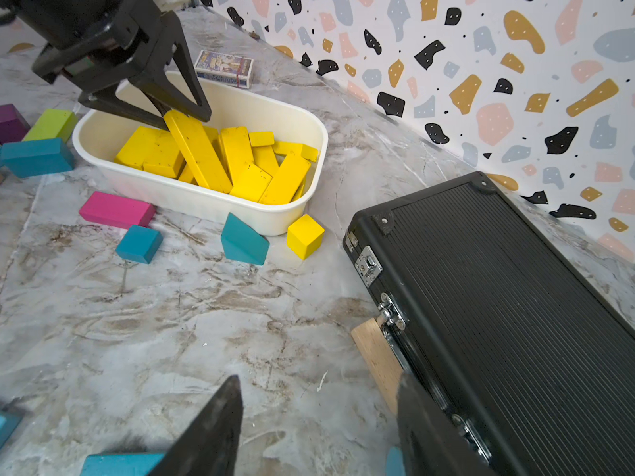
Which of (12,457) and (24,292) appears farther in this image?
(24,292)

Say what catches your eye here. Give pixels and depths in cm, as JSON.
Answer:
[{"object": "marble table", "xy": [176, 329], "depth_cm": 24.4}, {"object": "tan wooden block", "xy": [378, 354], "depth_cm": 24.9}, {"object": "black case", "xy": [522, 308], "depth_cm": 24.6}, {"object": "white tub", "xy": [200, 202], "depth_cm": 26.5}]

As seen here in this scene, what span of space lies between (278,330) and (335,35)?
487mm

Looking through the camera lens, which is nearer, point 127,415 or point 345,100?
point 127,415

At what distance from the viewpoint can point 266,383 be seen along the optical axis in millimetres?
233

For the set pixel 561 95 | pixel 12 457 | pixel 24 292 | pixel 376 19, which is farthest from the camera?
pixel 376 19

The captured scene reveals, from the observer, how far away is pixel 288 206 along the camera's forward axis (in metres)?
0.256

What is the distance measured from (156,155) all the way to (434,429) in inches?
13.17

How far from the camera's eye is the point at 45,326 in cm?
22.9

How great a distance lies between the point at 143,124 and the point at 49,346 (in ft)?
0.791

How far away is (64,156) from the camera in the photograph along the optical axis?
0.299m

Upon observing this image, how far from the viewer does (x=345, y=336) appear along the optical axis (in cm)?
26.7

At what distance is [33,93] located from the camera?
0.362 m

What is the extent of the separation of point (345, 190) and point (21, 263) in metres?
0.348

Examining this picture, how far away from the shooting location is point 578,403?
0.686ft

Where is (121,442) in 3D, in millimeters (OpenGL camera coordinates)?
(-145, -142, -200)

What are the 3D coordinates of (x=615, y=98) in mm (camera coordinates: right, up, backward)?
(382, 166, -336)

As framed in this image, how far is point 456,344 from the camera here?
217mm
